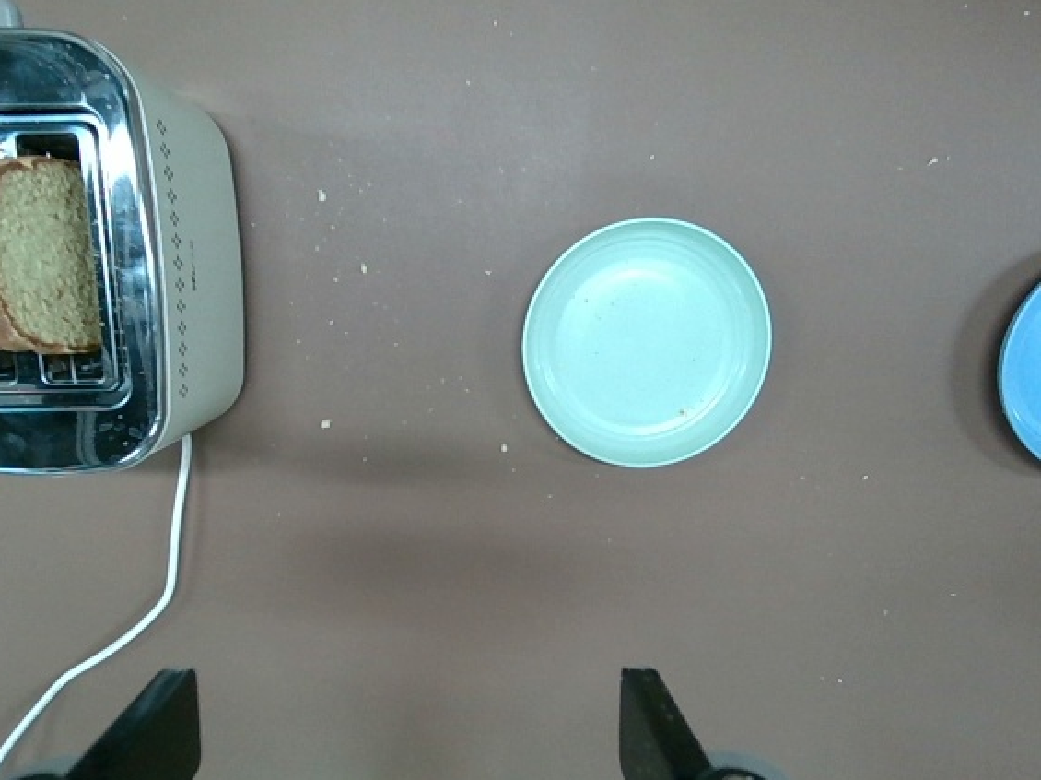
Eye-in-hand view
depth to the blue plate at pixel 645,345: 58 centimetres.
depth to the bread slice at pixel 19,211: 37 centimetres.
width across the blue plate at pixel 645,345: 20 centimetres.
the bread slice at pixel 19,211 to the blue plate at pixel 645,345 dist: 44 centimetres.
